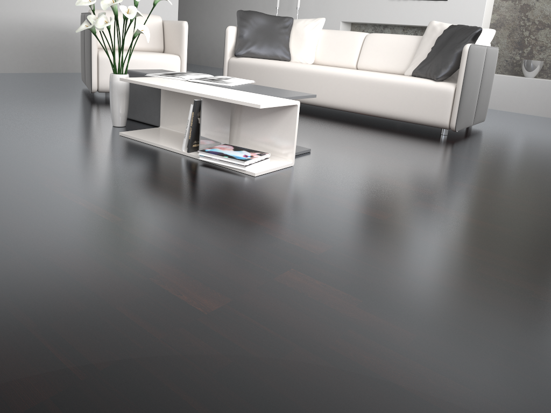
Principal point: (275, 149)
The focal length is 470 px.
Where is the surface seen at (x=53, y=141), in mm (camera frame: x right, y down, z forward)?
(-1103, -40, 2354)

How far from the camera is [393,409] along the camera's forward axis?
2.64 feet

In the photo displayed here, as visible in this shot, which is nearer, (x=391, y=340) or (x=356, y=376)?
(x=356, y=376)

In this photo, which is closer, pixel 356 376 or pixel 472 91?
pixel 356 376

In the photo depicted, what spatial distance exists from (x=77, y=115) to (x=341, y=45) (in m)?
2.45

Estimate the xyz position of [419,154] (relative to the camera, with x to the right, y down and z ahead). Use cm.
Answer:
(84, 3, 276)

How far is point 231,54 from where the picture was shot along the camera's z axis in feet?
14.8

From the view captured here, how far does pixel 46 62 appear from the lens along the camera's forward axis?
520 centimetres

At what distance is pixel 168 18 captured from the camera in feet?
20.7

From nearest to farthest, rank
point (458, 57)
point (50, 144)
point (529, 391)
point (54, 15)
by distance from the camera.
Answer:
point (529, 391) < point (50, 144) < point (458, 57) < point (54, 15)

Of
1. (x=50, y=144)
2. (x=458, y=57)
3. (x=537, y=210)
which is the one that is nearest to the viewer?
(x=537, y=210)

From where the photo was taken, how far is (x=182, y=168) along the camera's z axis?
6.87ft

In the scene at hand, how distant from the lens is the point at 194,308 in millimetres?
1047

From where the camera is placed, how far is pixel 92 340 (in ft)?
3.00

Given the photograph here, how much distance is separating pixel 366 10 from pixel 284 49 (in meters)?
2.20

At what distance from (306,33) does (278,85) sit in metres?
0.73

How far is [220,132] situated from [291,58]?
2354mm

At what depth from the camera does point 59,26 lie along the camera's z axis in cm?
523

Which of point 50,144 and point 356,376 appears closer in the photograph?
point 356,376

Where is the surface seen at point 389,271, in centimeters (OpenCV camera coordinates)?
(31, 33, 130)

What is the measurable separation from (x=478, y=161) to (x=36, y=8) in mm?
4615

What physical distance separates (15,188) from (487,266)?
158cm

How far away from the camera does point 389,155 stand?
105 inches
